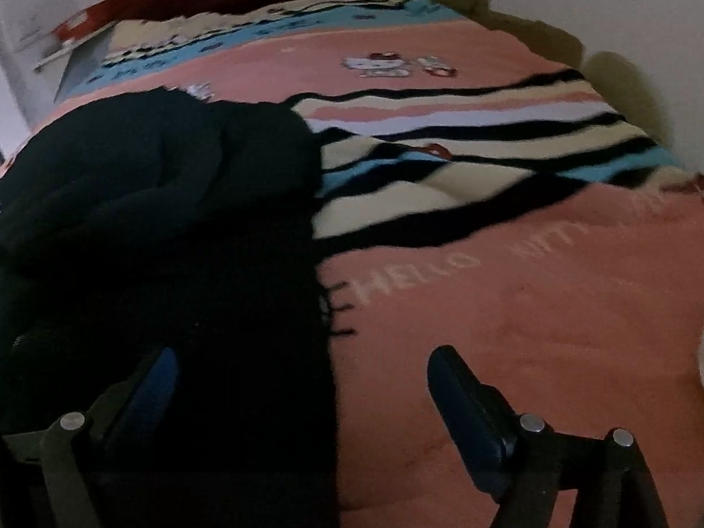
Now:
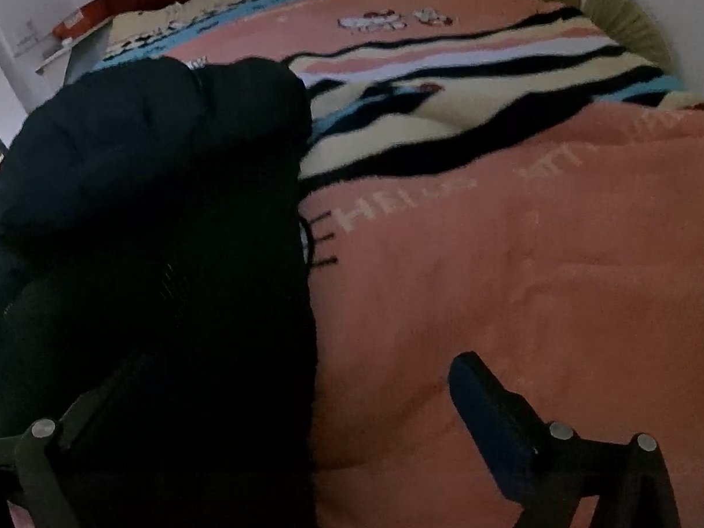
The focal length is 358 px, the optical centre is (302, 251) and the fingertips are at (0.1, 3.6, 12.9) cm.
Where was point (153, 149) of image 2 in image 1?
[169, 196]
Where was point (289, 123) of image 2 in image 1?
[303, 182]
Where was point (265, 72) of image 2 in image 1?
[280, 126]
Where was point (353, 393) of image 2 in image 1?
[370, 446]
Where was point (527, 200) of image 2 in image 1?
[521, 280]
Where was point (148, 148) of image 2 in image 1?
[164, 195]
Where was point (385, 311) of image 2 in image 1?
[396, 379]
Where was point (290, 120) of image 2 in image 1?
[305, 179]
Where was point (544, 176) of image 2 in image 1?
[537, 254]
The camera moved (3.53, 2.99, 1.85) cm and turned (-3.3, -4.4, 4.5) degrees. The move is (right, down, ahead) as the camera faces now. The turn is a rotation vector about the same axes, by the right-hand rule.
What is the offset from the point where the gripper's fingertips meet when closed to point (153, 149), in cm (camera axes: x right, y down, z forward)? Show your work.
Same point in image 1: (169, 196)
Lens distortion: too large to triangulate
Depth by eye ≈ 28.3 cm
Right of the camera ≈ -12.9 cm
Down from the camera ≈ -8.9 cm
Offset = (right, down, depth) − fingertips = (-12.9, -8.9, 28.3) − (0.1, 3.6, 12.9) = (-13.0, -12.5, 15.4) cm
Would the fingertips close on that exact spot? no
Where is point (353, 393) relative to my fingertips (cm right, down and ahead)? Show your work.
Same point in image 1: (370, 446)
Lens distortion: too large to triangulate
Depth by eye ≈ 16.5 cm
Right of the camera ≈ 2.5 cm
Down from the camera ≈ 7.0 cm
Offset = (right, down, depth) − fingertips = (2.5, 7.0, 16.5) − (0.1, 3.6, 12.9) = (2.4, 3.4, 3.6) cm
Would the fingertips close on that exact spot? no
